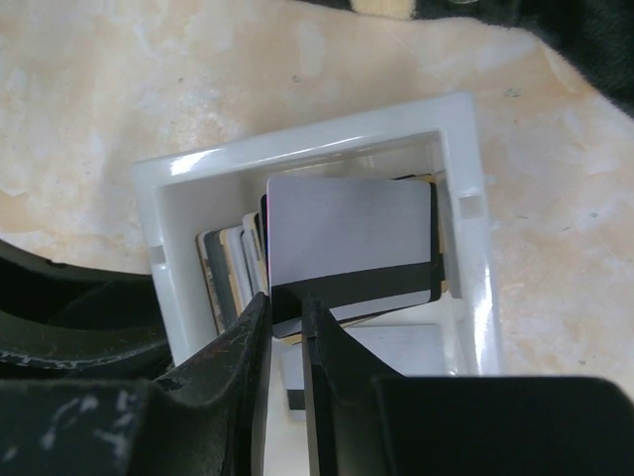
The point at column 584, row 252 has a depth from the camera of 7.9 inches.
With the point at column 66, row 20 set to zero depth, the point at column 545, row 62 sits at -1.7 inches.
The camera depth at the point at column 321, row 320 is 4.5 inches.
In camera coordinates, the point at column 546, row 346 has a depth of 8.3 inches.
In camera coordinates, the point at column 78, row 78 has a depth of 9.4 inches.
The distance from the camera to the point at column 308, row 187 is 5.8 inches.
